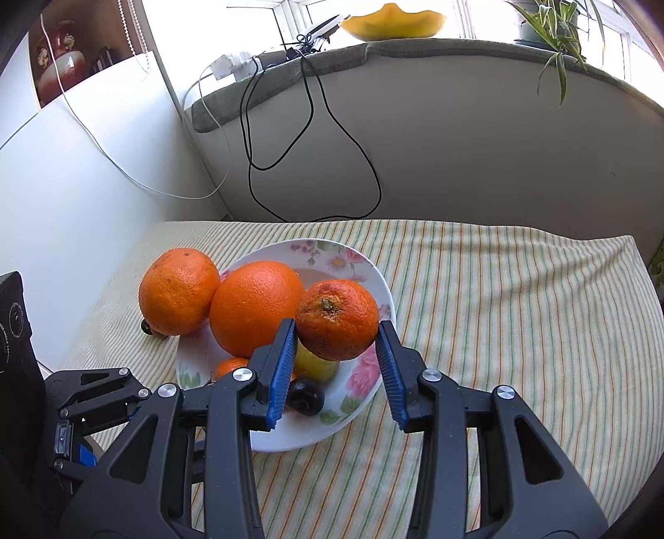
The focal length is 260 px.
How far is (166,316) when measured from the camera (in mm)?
149

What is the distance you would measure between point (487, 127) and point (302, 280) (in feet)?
1.155

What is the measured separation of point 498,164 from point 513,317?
0.982 ft

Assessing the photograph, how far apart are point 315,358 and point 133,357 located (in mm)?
249

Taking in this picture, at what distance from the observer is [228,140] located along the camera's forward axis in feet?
1.579

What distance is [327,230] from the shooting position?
286mm

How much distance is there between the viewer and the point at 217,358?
0.620 ft

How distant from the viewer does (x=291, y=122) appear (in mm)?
411

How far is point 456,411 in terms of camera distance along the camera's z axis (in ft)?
0.190

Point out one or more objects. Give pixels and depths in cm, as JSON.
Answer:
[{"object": "tangerine", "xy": [336, 326], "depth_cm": 10.3}]

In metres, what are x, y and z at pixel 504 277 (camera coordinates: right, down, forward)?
(0.146, 0.013, 0.182)

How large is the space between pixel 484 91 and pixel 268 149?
41.0 centimetres

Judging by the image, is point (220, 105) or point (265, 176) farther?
point (265, 176)

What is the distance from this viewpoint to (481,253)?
0.207 metres

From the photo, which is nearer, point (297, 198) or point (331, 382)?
point (331, 382)

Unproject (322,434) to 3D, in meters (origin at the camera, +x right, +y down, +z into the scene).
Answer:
(-0.006, 0.093, 0.116)

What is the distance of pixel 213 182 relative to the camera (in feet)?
1.976

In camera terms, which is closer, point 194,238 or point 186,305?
point 186,305
